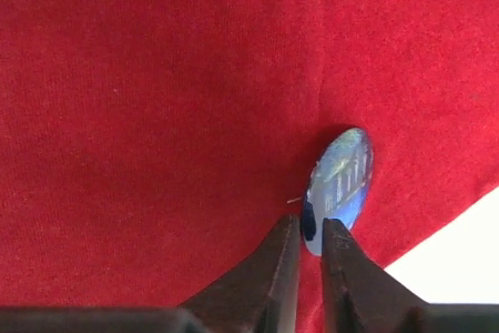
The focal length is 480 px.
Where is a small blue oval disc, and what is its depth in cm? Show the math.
Pixel: (339, 184)
Opposite edges: (315, 254), (358, 128)
Apparent span = √((358 − 315)² + (254 − 128)²) = 133 px
Physical span ≈ 4.3 cm
Depth = focal length × physical span / apparent span = 480 × 4.3 / 133 = 15.5 cm
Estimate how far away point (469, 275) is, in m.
0.259
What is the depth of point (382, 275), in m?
0.094
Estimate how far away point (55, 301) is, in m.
0.136
